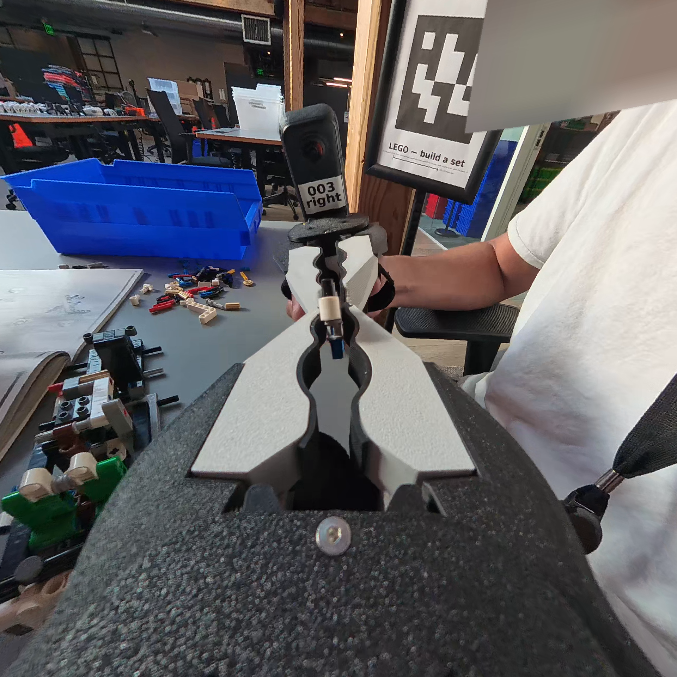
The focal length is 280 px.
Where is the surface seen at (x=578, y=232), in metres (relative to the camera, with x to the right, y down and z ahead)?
(0.230, -0.101, 0.272)

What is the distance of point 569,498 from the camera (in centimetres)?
21.2

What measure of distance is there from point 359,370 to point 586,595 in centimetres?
7.3

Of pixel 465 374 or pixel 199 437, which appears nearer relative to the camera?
pixel 199 437

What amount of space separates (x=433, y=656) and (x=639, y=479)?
24.7 cm

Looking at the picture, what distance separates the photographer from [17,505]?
121 mm

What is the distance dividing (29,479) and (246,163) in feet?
10.637

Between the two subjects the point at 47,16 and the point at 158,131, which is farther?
the point at 47,16

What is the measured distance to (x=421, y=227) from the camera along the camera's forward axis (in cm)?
346.4

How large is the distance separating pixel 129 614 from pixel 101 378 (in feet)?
0.625

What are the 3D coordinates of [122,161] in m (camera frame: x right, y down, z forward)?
(-0.392, -0.321, 0.516)

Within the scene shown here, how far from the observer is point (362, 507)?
15.9 cm

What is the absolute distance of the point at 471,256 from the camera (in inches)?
16.06

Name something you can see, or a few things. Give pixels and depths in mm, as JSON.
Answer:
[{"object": "blue bin", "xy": [139, 208], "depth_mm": 392}, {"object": "cream bush", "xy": [328, 307], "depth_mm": 113}, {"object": "blue pin", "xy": [336, 346], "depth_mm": 123}, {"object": "open instruction booklet", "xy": [55, 311], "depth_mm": 307}]

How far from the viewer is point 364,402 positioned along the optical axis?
8.2 centimetres

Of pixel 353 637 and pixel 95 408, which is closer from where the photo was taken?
pixel 353 637

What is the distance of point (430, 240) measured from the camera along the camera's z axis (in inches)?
120.48

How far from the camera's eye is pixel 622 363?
0.701 feet
